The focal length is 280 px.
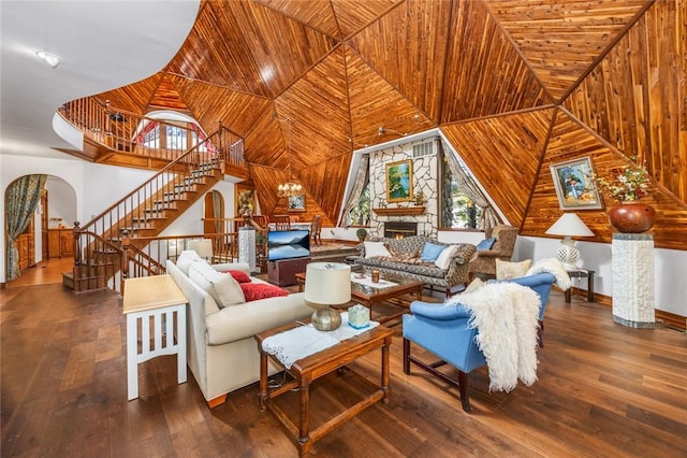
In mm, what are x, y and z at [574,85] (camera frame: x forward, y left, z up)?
(3812, -3098, 1919)

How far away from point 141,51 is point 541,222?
6.38m

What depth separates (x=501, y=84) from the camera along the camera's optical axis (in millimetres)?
4410

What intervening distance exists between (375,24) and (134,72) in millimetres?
3908

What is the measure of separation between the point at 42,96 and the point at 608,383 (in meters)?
6.11

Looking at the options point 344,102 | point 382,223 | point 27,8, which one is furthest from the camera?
point 382,223

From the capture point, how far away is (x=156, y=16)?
72.6 inches

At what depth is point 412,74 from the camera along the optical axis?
523cm

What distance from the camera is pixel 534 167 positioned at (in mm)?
4922

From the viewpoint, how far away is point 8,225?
568 centimetres

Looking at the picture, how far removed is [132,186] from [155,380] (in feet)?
22.2

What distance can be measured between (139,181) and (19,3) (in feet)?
22.3

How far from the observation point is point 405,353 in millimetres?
2490

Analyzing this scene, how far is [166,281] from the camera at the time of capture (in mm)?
2969

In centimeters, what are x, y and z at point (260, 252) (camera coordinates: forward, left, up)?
(681, 199, -55)

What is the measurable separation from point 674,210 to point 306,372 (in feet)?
15.7

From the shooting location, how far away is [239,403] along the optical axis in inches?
81.7

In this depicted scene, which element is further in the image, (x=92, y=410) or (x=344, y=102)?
(x=344, y=102)

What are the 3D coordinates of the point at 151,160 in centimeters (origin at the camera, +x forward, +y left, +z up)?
(771, 519, 185)

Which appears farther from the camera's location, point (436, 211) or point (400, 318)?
point (436, 211)

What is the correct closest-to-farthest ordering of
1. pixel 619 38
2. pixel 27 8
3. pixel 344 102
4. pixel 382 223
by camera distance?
pixel 27 8
pixel 619 38
pixel 344 102
pixel 382 223

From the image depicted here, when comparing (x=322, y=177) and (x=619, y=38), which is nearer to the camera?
(x=619, y=38)

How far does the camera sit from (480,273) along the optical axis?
5.38 metres
